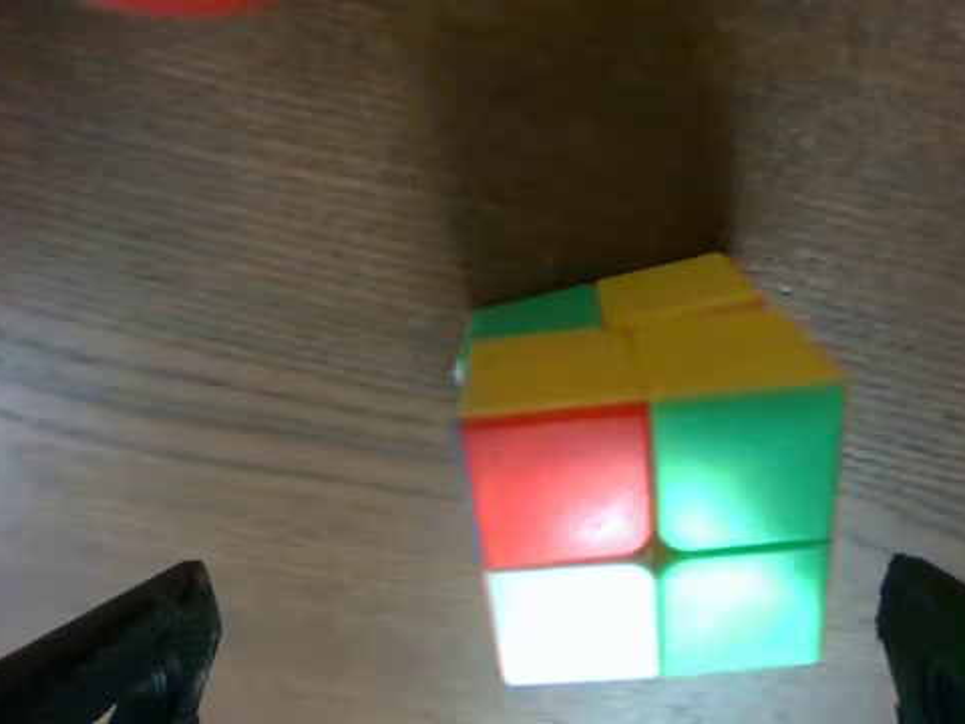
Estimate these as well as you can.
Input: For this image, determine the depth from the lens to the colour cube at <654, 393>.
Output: Roughly 8 centimetres.
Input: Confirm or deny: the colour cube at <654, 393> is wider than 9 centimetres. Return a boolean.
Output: False
